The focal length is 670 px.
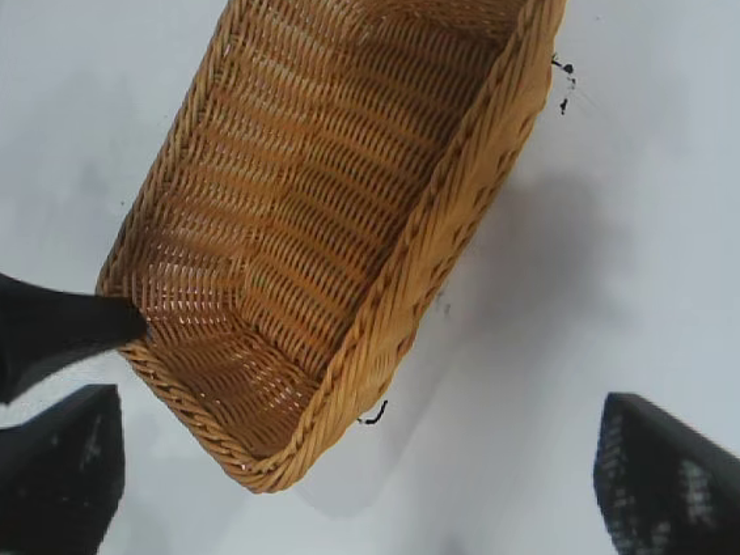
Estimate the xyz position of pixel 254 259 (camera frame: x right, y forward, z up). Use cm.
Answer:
(-7.4, 43.0, 1.2)

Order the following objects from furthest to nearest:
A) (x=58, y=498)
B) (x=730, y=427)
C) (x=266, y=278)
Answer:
(x=266, y=278)
(x=730, y=427)
(x=58, y=498)

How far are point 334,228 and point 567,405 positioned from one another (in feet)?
0.536

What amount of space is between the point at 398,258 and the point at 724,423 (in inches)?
6.08

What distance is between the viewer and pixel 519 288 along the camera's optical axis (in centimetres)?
34.0

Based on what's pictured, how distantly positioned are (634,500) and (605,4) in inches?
11.48

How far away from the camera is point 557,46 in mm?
344

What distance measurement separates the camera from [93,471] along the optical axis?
0.356ft

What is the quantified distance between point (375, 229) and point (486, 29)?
122 millimetres

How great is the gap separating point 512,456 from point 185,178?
9.11 inches

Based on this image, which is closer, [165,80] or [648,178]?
[648,178]

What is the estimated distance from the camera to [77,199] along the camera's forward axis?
0.541m

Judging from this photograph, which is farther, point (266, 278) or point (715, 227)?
point (266, 278)

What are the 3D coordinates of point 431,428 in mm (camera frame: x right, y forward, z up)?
(32, 358, -80)

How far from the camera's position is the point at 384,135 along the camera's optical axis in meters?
0.385

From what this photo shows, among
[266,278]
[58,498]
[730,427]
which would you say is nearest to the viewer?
[58,498]

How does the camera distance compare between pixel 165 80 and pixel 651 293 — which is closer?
pixel 651 293

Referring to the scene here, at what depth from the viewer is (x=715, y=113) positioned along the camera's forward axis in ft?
0.992

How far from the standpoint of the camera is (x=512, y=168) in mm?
346

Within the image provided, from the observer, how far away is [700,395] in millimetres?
295

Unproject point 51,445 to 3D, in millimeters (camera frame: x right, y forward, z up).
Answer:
(-45, 96, -24)

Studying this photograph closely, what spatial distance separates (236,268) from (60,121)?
0.253 metres

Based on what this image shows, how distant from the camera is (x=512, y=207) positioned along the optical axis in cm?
34.6
